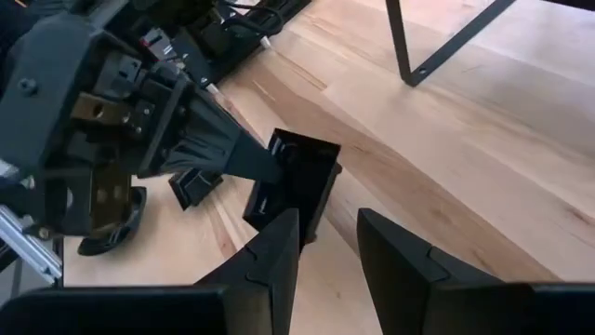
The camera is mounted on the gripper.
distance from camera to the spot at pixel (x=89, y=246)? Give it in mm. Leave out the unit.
364
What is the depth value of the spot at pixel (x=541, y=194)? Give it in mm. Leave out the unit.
208
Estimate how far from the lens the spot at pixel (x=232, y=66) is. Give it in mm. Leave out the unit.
456
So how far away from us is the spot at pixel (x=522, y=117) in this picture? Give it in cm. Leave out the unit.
23.9
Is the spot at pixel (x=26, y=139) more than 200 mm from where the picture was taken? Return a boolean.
false
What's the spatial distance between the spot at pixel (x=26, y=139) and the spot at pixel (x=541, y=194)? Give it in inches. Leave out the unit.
11.1
